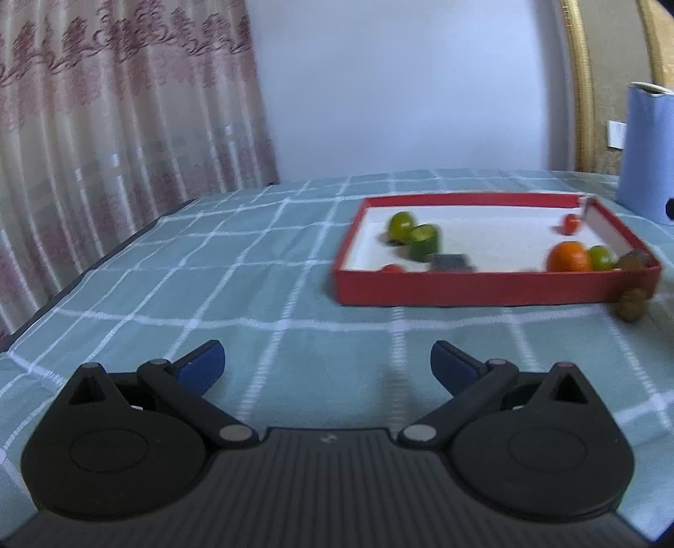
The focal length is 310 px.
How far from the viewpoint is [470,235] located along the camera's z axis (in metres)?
0.323

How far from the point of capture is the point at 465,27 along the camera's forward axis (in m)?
0.750

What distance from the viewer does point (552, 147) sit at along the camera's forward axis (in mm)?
822

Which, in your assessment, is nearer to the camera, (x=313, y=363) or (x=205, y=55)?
(x=313, y=363)

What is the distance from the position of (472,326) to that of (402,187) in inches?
14.36

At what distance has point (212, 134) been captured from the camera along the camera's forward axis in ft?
3.533

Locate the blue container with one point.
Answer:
(646, 152)

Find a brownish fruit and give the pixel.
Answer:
[633, 259]

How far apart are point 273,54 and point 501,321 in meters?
1.298

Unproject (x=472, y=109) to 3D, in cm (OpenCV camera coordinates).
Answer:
(48.7, -53.3, 89.4)

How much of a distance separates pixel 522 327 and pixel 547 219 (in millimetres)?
216

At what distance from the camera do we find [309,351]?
0.210 metres

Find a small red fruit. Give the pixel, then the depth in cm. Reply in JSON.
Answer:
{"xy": [571, 223], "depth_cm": 28.5}

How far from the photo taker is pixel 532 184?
47.4 cm

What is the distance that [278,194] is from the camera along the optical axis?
605 millimetres

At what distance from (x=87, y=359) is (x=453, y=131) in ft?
3.726

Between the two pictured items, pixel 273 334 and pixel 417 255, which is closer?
pixel 273 334

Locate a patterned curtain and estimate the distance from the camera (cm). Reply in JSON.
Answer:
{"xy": [127, 106], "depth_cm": 73.0}

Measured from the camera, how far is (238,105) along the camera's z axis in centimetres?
114.8

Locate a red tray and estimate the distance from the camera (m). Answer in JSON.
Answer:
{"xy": [463, 290], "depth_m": 0.216}

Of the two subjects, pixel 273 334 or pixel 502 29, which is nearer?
pixel 273 334

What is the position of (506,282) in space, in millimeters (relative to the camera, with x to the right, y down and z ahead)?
(129, 12, 203)
